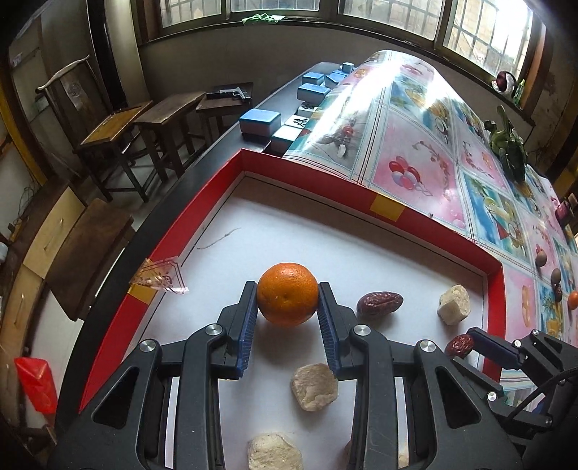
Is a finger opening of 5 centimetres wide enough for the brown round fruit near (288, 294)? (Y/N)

Y

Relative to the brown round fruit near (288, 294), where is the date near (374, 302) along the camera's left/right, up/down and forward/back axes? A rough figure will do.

right: 5 centimetres; down: 1 centimetre; forward: 2 centimetres

